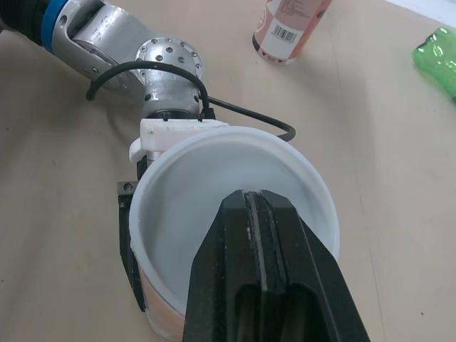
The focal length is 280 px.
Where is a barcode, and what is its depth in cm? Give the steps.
Position in the image: (287, 35)
Edge pixels: (274, 29), (294, 39)
Span in pixels = √((294 - 274)² + (39 - 29)²) = 22 px
Real span ≈ 2.6 cm
Depth = focal length × real span / span in pixels = 280 × 2.6 / 22 = 33.1 cm
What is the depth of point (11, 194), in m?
0.21
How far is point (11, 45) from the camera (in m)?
0.27
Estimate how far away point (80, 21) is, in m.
0.21
